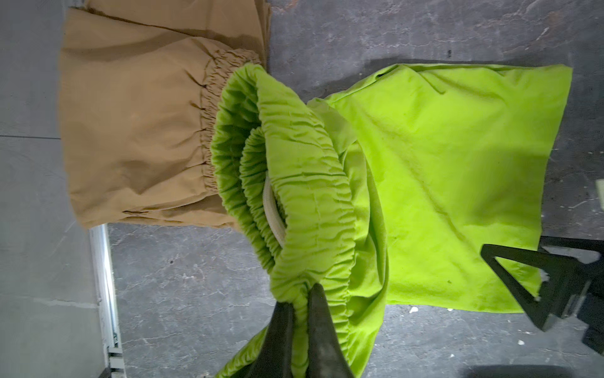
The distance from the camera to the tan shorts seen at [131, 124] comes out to 0.287 metres.
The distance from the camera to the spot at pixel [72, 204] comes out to 0.298 metres.
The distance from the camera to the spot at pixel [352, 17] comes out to 0.276 metres.
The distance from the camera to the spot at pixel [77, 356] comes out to 0.378 metres.
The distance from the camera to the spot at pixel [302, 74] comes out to 0.289 metres.
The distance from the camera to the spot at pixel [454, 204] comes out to 0.289 metres.
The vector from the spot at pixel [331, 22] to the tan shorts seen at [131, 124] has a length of 0.298 metres.
